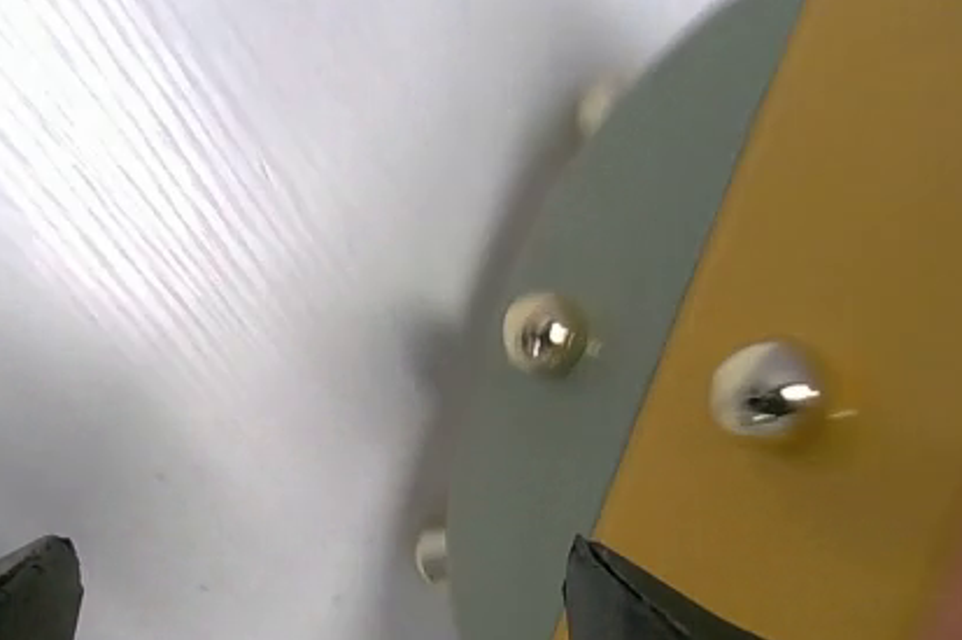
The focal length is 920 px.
- Right or left: which way to slide the gripper toward the small metal knob @ (765, 387)? Reply in plain English.
- To bring the tool in line with the small metal knob @ (765, 387), nudge it right.
